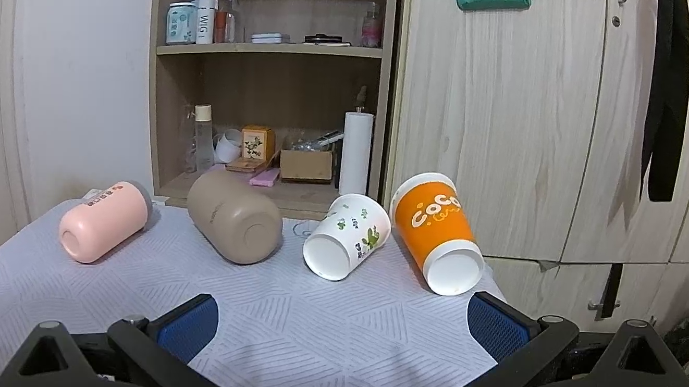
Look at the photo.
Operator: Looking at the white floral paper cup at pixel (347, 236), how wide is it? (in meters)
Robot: about 0.059 meters
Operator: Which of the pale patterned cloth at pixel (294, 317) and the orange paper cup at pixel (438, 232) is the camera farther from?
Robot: the orange paper cup
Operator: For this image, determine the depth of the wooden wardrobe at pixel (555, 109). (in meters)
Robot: about 0.623 meters
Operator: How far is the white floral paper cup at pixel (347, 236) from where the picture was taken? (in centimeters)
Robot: about 37.3 centimeters
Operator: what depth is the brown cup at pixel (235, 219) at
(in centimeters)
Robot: about 37.0 centimeters
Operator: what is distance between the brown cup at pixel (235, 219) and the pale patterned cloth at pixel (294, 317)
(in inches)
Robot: about 4.4 inches
